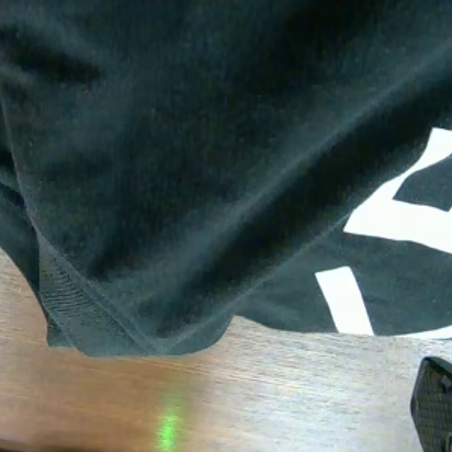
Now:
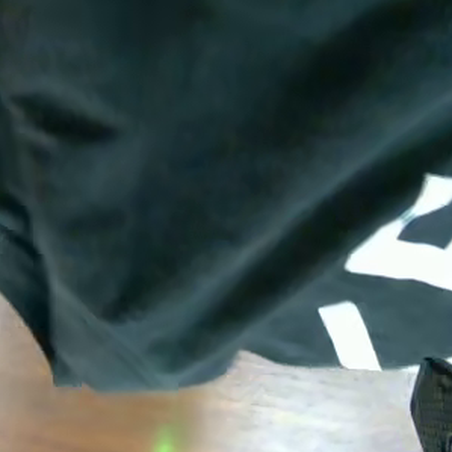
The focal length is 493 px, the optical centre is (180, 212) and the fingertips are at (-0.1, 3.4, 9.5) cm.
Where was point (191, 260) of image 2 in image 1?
[181, 215]
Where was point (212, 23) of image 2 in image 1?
out of view
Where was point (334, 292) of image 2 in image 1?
[331, 254]
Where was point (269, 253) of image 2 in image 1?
[265, 210]
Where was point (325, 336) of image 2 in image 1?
[321, 301]
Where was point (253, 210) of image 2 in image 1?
[248, 163]
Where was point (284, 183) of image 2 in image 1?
[282, 134]
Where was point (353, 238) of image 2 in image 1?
[353, 195]
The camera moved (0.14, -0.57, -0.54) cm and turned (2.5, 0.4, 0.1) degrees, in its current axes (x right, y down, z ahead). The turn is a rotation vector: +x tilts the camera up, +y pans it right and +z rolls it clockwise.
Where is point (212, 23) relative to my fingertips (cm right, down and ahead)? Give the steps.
In image 1: out of view, so can't triangulate
Depth by eye: about 13.0 cm
Right of the camera = (x - centre x) * depth / focal length = (212 - 180) * 13.0 / 493 = 0.8 cm
Down from the camera = (y - centre y) * depth / focal length = (23 - 212) * 13.0 / 493 = -5.0 cm
From the fingertips = (right, down, depth) - fingertips = (0.8, -5.0, 13.0) - (-0.1, 3.4, 9.5) = (0.9, -8.4, 3.5) cm
Would the fingertips close on that exact spot? no
